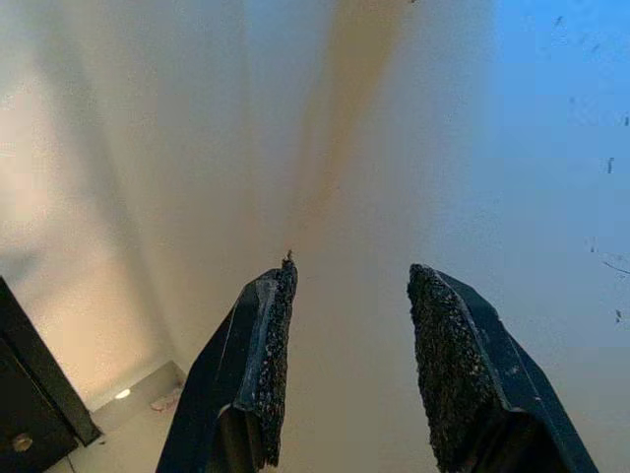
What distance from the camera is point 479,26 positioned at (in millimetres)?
161

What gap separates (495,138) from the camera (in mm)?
172

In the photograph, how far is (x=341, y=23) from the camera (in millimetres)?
208

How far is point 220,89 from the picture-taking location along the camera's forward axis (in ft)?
1.030

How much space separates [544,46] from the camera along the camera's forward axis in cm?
14.7

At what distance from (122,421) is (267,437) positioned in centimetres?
95.6

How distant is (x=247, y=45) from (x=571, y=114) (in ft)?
0.680

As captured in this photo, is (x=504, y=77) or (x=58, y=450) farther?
(x=58, y=450)

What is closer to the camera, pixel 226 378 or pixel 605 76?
pixel 226 378

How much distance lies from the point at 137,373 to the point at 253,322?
2.919ft

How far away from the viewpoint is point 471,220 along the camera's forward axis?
193mm

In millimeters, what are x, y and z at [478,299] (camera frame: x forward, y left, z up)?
(88, -36, -15)

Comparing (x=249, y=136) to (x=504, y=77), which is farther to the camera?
(x=249, y=136)

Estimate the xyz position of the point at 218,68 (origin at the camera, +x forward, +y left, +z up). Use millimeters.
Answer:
(308, 76, 126)

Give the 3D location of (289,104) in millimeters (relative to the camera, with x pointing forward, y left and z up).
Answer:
(260, 17, 82)

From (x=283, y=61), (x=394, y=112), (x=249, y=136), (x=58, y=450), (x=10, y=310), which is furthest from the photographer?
(x=58, y=450)

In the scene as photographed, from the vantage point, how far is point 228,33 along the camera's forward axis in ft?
0.931

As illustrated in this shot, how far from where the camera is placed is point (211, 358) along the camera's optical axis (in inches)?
2.97

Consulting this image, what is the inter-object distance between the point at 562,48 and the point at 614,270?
87mm

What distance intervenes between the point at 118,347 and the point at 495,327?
2.866 feet

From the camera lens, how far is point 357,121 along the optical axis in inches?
8.78

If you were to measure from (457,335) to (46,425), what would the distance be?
954 millimetres

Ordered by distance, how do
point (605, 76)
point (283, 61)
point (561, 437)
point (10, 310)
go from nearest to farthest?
point (561, 437), point (605, 76), point (283, 61), point (10, 310)
